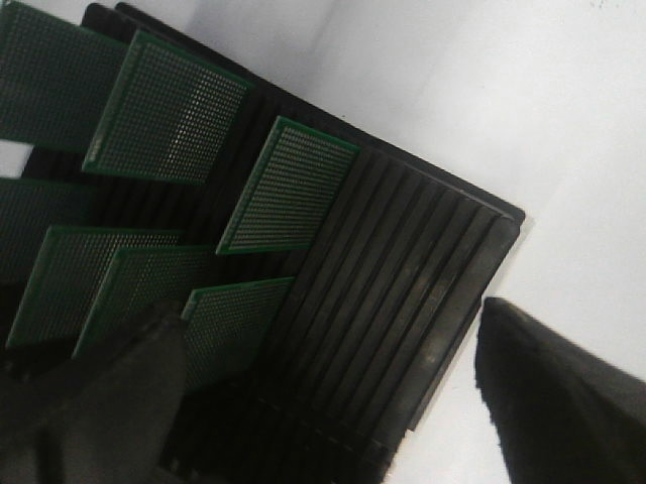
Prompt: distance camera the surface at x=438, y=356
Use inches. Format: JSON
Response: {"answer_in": 10.1}

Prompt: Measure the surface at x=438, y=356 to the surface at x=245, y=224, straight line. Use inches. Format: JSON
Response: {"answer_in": 5.0}

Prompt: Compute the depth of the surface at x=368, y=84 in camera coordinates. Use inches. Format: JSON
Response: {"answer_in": 11.2}

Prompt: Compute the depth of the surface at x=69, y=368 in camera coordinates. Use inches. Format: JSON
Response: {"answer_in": 3.1}

